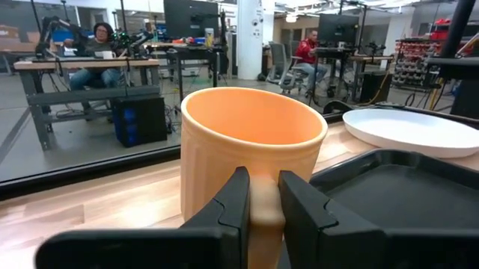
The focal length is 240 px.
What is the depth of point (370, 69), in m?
4.408
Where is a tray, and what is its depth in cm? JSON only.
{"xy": [408, 190], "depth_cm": 35.0}
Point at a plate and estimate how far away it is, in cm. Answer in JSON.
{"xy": [428, 134], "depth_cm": 53.8}
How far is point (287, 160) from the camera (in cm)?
11.3
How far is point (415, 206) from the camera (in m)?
0.314
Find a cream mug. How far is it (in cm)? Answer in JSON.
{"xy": [251, 129], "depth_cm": 18.4}
